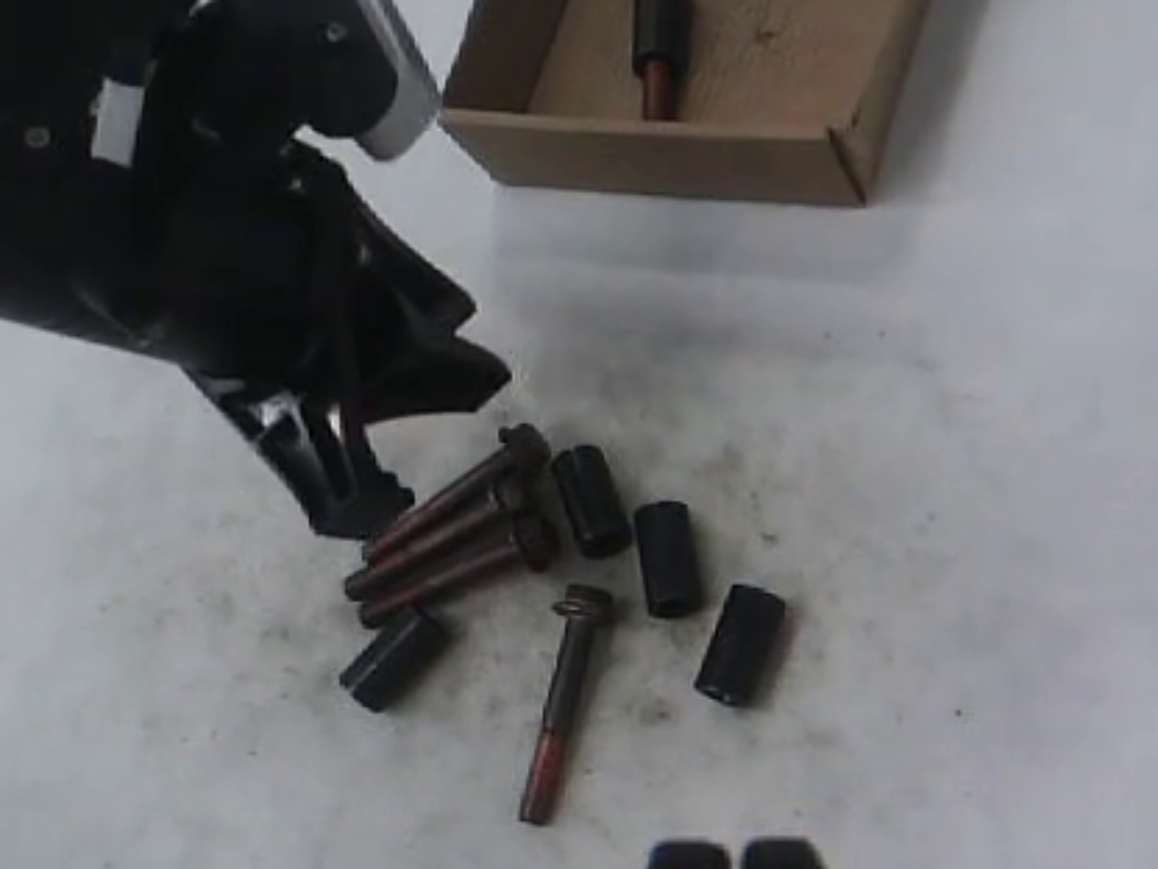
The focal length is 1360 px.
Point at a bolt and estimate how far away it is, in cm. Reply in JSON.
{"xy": [585, 608], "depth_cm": 42.5}
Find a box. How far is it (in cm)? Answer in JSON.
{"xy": [803, 48], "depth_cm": 48.8}
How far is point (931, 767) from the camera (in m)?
0.383
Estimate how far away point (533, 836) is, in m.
0.418
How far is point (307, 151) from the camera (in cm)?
35.0
